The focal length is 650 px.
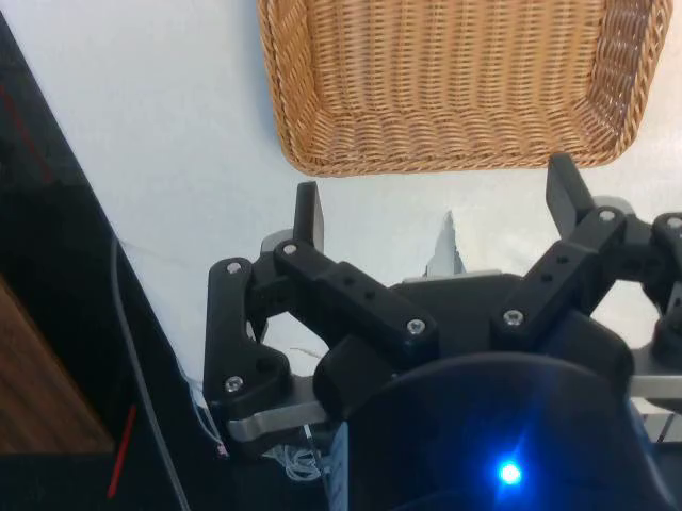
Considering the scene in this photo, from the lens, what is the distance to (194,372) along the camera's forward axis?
916mm

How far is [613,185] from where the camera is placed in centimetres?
65.5

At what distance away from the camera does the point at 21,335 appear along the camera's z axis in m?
0.928

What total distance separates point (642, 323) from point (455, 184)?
12.88 inches

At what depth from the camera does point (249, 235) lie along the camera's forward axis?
2.375ft

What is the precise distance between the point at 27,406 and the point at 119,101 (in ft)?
2.158

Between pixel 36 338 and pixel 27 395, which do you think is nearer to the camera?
pixel 36 338

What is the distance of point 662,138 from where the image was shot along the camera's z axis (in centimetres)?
61.4

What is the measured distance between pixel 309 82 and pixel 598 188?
1.024ft

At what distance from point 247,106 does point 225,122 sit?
0.096 feet

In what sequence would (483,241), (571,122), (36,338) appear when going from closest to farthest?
(571,122)
(483,241)
(36,338)

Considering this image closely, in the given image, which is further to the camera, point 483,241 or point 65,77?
point 483,241

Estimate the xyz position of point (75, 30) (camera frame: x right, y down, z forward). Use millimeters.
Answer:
(-229, -202, 558)

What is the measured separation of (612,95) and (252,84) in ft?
1.020

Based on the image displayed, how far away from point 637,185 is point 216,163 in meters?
0.422

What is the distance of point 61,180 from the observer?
140.2 centimetres

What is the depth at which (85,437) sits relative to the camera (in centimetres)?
112.3

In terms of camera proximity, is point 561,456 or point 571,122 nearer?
point 561,456

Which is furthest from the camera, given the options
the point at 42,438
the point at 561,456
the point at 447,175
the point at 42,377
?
the point at 42,438

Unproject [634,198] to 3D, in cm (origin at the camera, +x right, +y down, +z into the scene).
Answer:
(29.6, -7.0, 66.5)

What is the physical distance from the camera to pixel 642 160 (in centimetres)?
63.1

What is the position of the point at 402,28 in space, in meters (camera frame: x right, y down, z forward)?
(0.048, -0.196, 0.533)

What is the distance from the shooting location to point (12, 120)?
1351 mm
